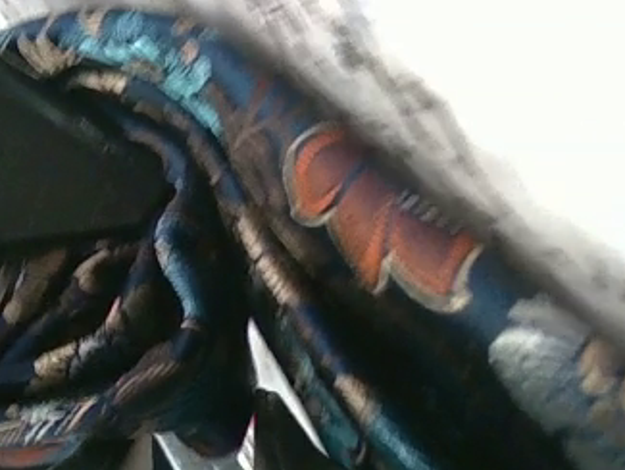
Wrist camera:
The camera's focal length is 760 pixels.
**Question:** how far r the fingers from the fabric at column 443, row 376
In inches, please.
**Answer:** I'd put it at 3.0 inches.

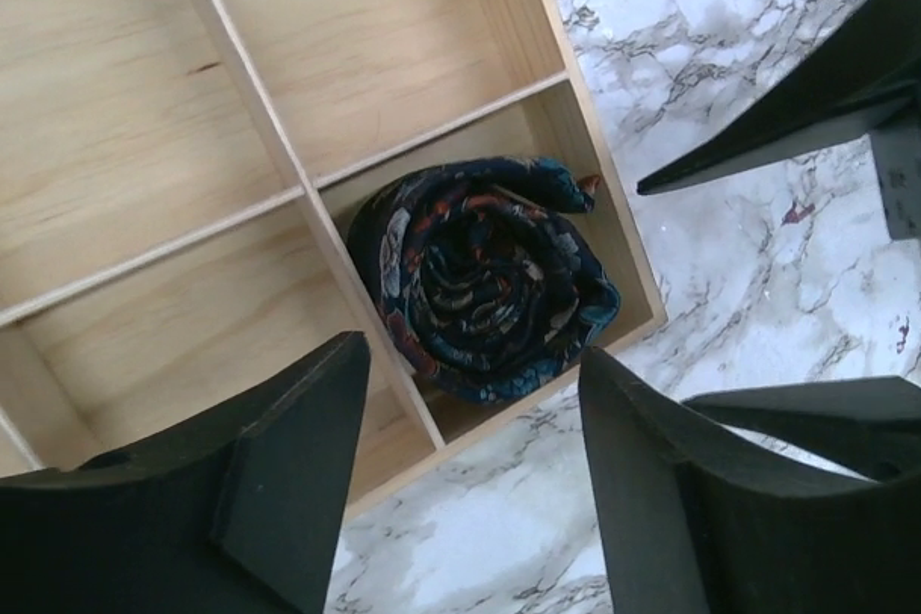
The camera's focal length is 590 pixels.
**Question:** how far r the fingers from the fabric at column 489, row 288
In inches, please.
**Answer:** I'd put it at 3.3 inches.

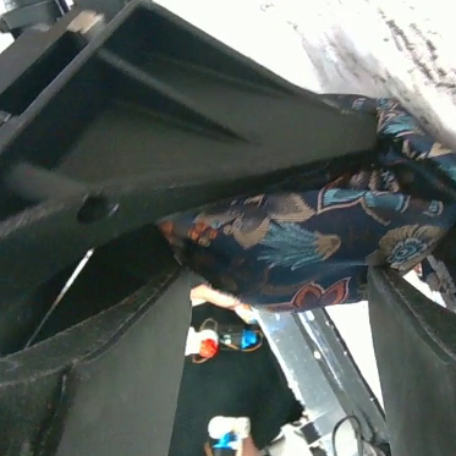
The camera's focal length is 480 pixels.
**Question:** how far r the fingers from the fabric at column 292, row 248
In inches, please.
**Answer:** I'd put it at 1.0 inches.

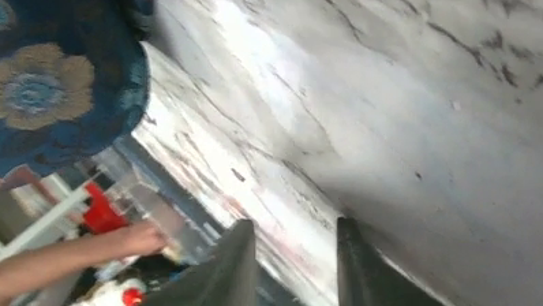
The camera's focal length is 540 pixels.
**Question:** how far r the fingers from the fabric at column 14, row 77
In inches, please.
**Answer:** I'd put it at 3.1 inches.

